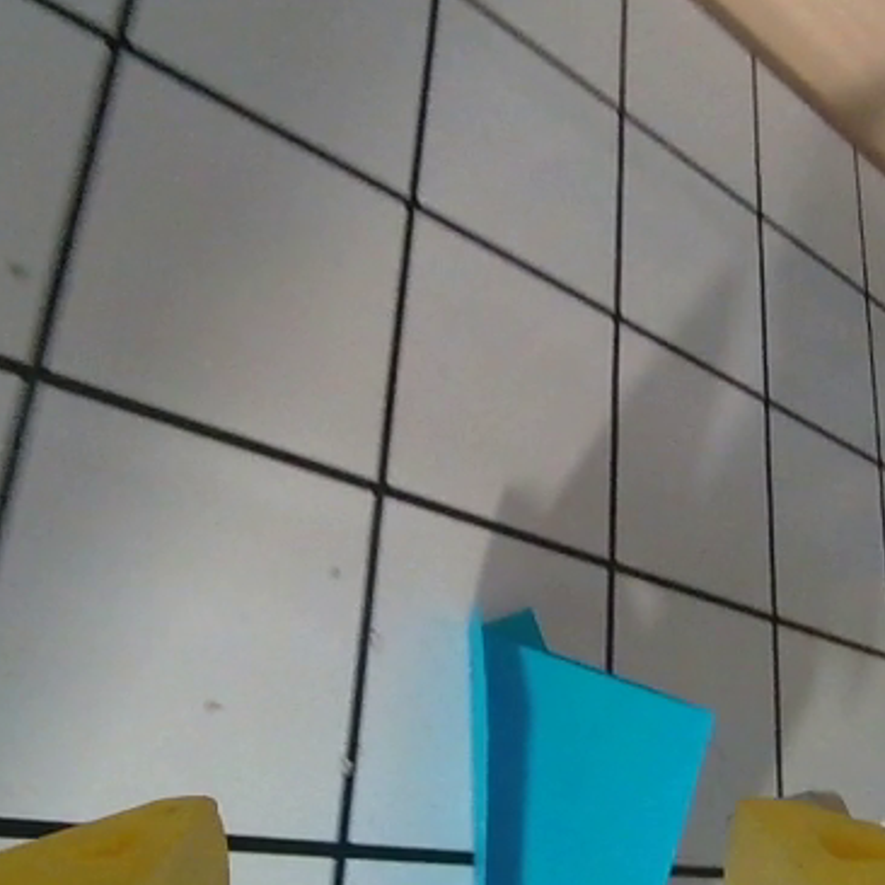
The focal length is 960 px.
### How much do the fingers need to go left or right to get in line with the blue paper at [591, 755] (cm)?
right by 3.3 cm

### What is the remaining forward travel for the fingers to reach the blue paper (cm)?
12.7 cm

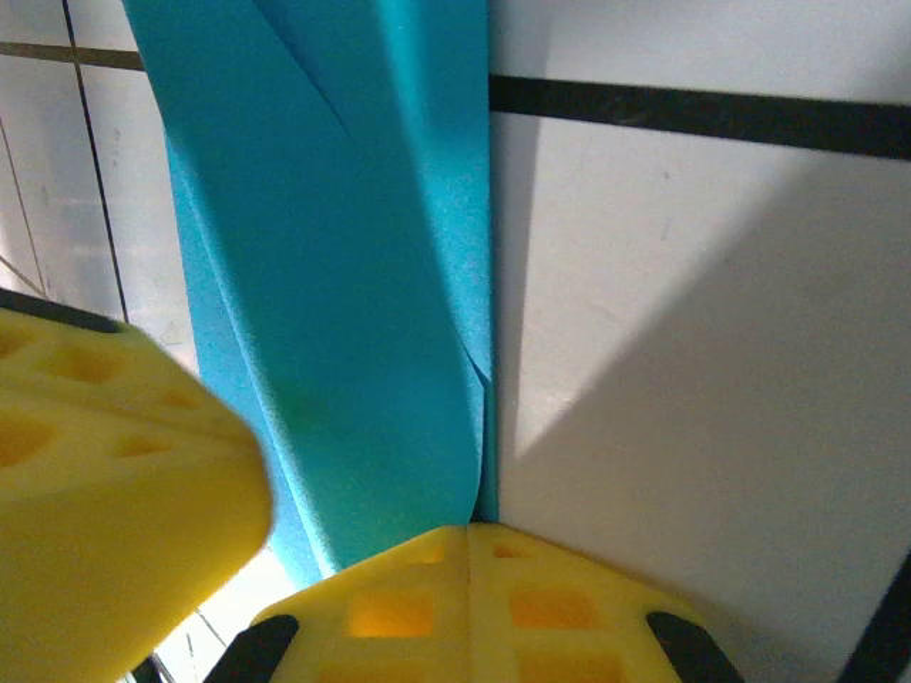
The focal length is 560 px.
### How much do the fingers need to go left or right to get in line with the cyan-blue paper at [328, 121] (cm)?
left by 2.1 cm

### What is the remaining forward travel for the fingers to reach the cyan-blue paper at [328, 121] (cm)?
2.1 cm

